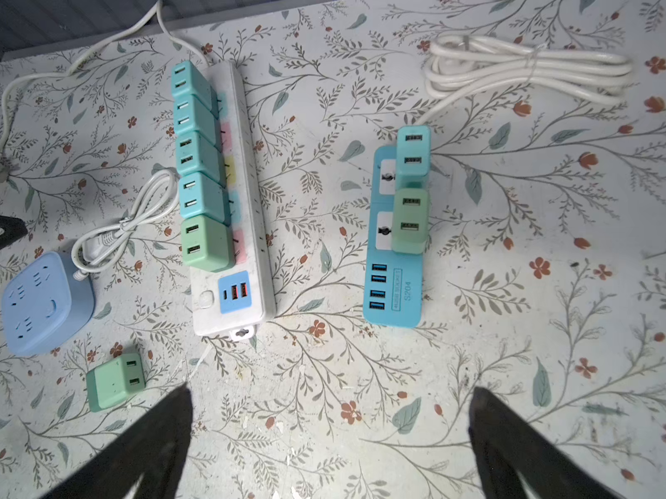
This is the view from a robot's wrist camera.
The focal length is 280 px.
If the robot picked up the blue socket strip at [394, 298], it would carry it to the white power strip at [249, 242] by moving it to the left in the frame.
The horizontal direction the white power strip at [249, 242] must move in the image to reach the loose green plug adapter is left.
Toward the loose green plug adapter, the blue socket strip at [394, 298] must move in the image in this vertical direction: down.
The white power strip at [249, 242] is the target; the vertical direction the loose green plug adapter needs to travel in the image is up.
